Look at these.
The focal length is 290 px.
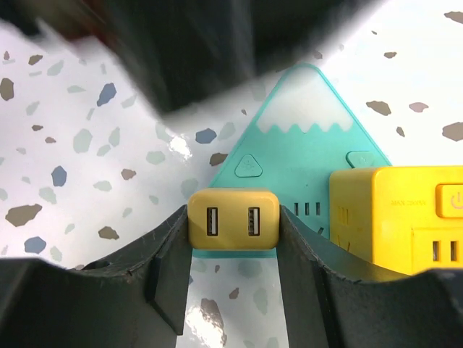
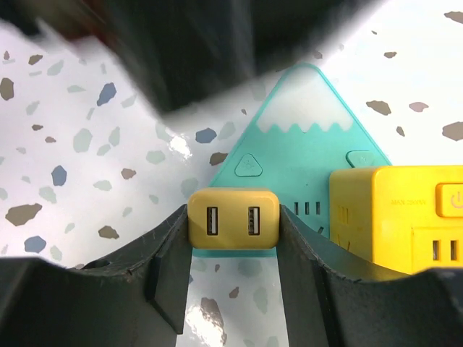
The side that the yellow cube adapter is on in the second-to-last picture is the right.
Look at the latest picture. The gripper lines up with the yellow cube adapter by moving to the right.
